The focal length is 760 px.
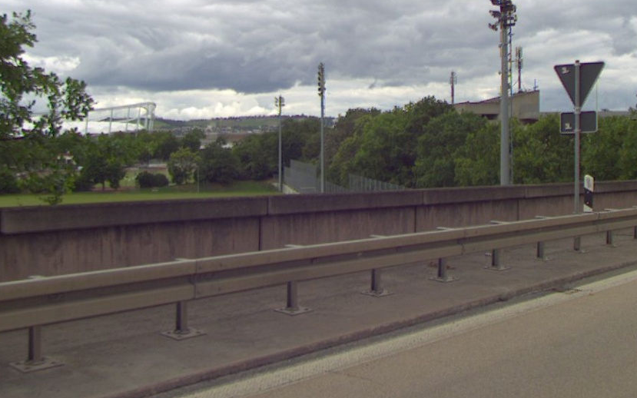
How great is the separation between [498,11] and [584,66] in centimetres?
3458

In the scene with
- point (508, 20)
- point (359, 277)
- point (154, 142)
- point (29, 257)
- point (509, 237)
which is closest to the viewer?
point (29, 257)

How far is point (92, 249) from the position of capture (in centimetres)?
682

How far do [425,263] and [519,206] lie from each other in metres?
3.18

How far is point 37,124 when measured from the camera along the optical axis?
783 centimetres

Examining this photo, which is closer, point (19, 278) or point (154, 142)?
point (19, 278)

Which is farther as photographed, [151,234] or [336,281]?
[336,281]

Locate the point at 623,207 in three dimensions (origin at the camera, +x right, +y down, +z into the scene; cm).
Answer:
(545, 12, 1384)

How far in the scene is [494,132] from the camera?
5412 cm

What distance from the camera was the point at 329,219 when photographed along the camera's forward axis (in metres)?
9.25

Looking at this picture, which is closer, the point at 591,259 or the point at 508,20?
the point at 591,259

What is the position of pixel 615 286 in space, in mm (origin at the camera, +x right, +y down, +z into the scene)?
(3606, 1024, 9444)

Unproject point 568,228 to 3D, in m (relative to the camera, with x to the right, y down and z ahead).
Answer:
(3.59, 0.40, 11.10)

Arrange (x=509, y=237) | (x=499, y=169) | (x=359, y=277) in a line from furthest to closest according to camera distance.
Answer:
(x=499, y=169) → (x=509, y=237) → (x=359, y=277)

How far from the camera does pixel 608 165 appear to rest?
45888mm

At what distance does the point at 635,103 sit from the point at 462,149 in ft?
70.5

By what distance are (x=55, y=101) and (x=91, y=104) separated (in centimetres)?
37

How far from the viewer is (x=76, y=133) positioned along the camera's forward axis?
803cm

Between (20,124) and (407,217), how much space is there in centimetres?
512

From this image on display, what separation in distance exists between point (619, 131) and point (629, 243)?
36.0 meters

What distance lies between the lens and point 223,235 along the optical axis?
26.2ft

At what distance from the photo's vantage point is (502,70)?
148 ft

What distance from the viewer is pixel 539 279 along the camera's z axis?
9.50 meters
